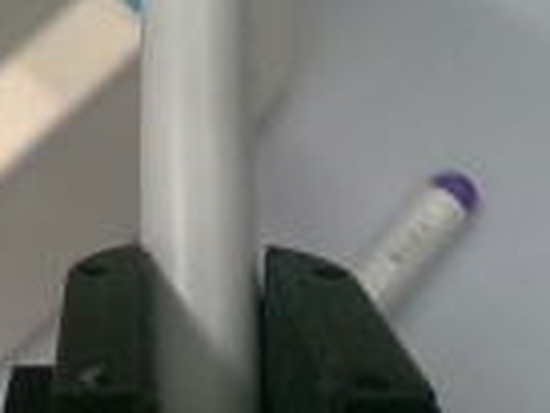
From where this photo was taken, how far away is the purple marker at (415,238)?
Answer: Roughly 10.0 in from the viewpoint.
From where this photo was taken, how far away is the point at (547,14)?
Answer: Roughly 12.0 in from the viewpoint.
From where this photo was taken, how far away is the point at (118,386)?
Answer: Roughly 2.9 in from the viewpoint.
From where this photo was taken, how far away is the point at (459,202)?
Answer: Roughly 10.3 in from the viewpoint.
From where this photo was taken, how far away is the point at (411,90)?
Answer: Roughly 11.6 in from the viewpoint.
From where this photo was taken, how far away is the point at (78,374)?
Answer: Roughly 3.0 in from the viewpoint.
